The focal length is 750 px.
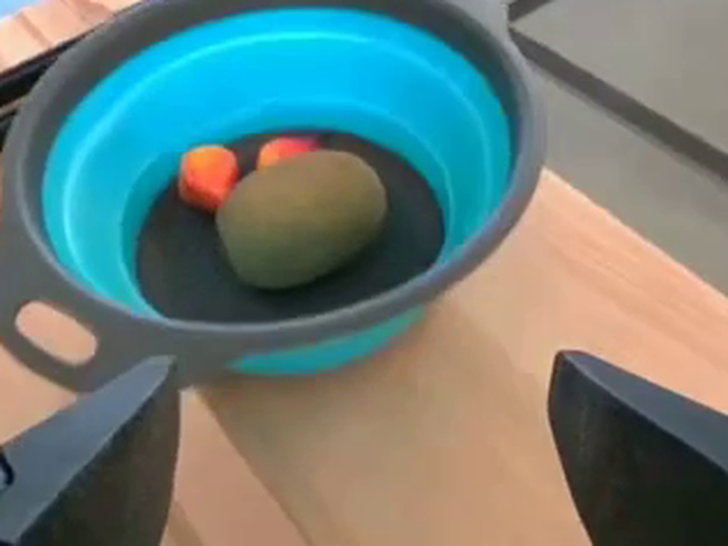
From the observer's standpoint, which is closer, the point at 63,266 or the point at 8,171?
the point at 63,266

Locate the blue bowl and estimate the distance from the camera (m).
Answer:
(489, 88), 0.305 m

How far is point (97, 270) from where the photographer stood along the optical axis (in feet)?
0.936

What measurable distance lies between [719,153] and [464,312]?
5.543 feet

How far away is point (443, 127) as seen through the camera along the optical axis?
12.96 inches

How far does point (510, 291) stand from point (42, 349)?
0.620 feet

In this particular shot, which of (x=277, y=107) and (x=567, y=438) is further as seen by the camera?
(x=277, y=107)

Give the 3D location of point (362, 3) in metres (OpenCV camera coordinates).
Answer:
(-0.001, -0.121, 0.338)

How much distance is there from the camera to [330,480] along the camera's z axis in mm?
277

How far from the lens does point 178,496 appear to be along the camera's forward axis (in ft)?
1.404

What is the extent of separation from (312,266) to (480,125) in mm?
90

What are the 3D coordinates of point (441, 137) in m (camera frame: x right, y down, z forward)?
(0.033, -0.059, 0.331)

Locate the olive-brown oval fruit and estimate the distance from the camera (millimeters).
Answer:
(298, 222), 288 millimeters

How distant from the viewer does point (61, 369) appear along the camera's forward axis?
0.714 feet

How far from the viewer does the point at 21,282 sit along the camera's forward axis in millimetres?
236

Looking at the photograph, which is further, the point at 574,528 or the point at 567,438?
the point at 574,528

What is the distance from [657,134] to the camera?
183.9 centimetres

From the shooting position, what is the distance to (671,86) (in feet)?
6.367

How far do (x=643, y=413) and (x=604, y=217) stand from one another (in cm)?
28.0
